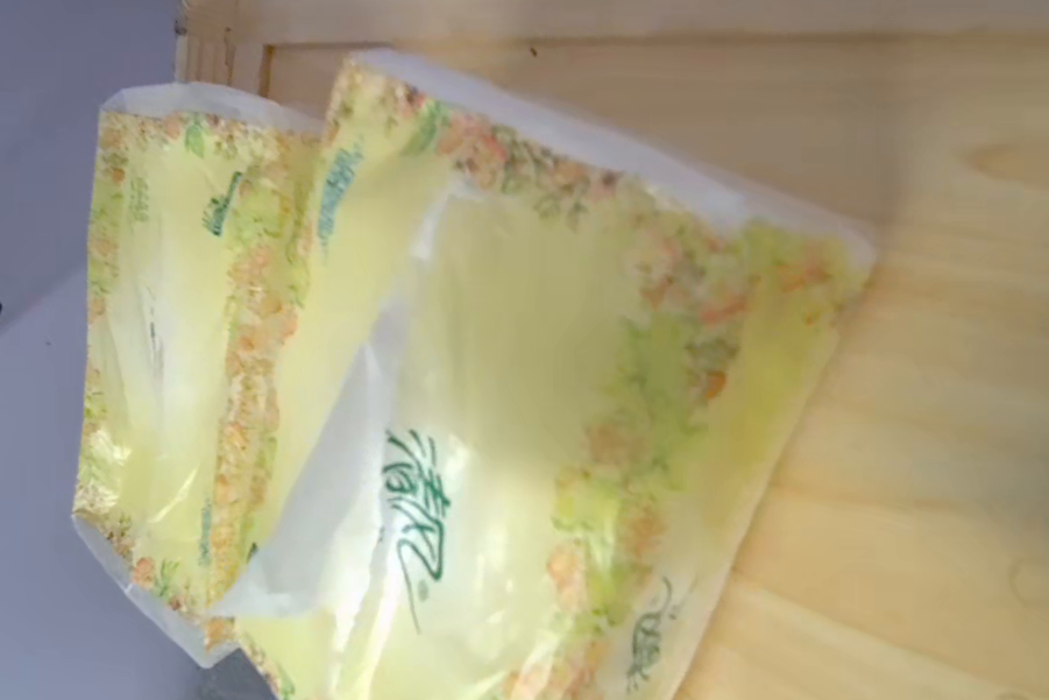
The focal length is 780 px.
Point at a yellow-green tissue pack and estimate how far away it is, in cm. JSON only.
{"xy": [554, 322], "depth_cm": 11.6}
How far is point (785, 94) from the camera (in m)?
0.13
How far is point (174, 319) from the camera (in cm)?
19.9
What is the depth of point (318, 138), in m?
0.17
